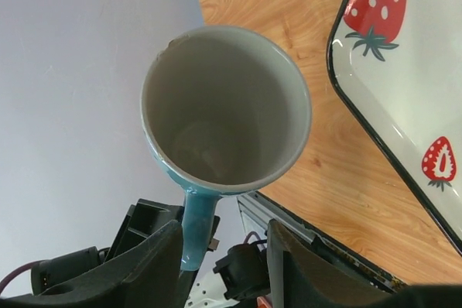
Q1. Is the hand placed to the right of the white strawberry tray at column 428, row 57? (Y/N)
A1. N.

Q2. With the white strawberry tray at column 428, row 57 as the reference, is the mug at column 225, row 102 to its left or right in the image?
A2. left

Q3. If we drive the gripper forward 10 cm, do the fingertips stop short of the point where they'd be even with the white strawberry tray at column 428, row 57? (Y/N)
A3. Y.

